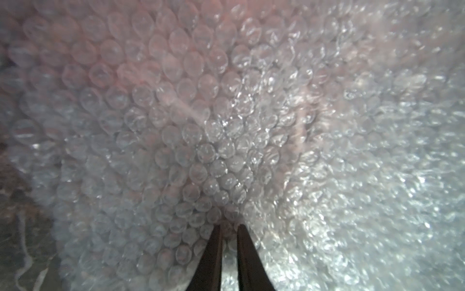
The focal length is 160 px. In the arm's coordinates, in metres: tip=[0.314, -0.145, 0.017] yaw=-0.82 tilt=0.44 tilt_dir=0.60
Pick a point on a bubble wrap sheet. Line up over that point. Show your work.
Bubble wrap sheet: pixel (278, 116)
Spot straight below the gripper: (228, 231)
Error right in the image ≈ 0.028 m
Error up in the image ≈ 0.064 m
Image right, in the arm's axes = (cos(yaw), sin(yaw)) = (cos(-0.82), sin(-0.82)) = (0.682, -0.731)
Image up, in the arm's axes = (-sin(yaw), cos(yaw)) = (0.731, 0.682)
Move = error right × image right + error up × image up = 0.028 × (0.682, -0.731) + 0.064 × (0.731, 0.682) = (0.066, 0.023) m
Goal = tip + move = (0.314, -0.145) + (0.066, 0.023) = (0.380, -0.122) m
Distance to move = √(0.066² + 0.023²) = 0.070 m
Lined up to begin with (within 0.02 m)? 0.070 ≥ 0.02, so no
